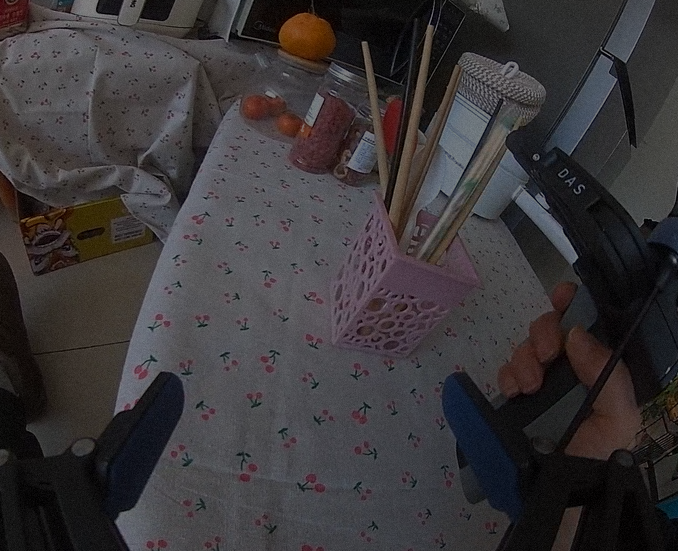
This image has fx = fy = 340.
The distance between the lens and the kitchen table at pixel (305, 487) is 17 cm.
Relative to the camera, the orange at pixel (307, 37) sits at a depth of 37 cm.
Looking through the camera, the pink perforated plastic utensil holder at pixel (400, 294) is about 22 cm away.
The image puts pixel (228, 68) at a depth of 47 cm.
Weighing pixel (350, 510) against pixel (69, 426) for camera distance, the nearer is pixel (350, 510).
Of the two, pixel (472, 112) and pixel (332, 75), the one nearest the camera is pixel (332, 75).
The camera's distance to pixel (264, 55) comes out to 45 cm.
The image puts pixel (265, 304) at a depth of 25 cm.
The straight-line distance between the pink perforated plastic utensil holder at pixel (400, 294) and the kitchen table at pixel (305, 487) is 14 cm.
